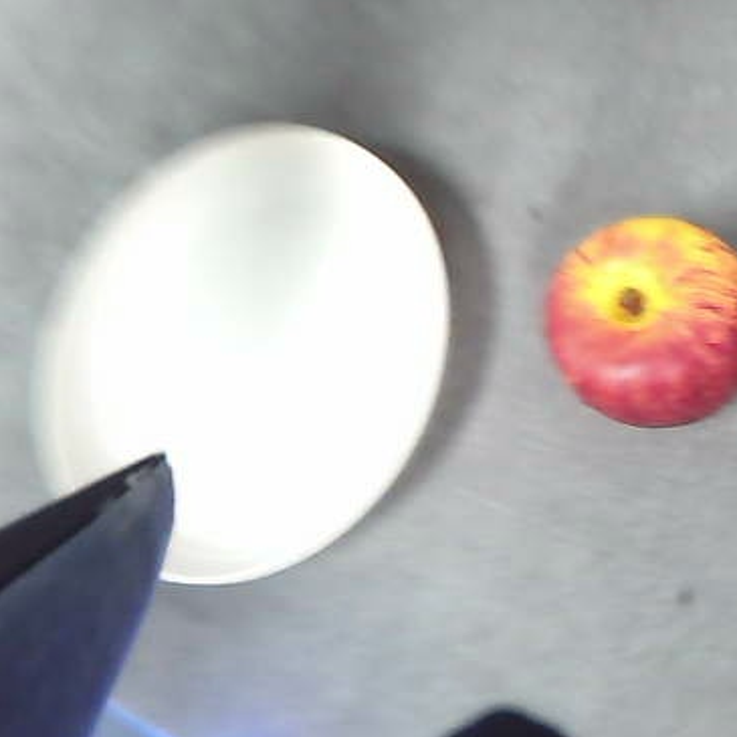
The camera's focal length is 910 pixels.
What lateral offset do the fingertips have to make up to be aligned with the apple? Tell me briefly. Should be 51 millimetres to the right.
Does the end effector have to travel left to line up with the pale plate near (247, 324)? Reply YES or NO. YES
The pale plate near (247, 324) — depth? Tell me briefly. Around 424 millimetres.
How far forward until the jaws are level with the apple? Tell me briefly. Approx. 158 millimetres.
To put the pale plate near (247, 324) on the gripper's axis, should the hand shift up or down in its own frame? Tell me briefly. You'd move down.
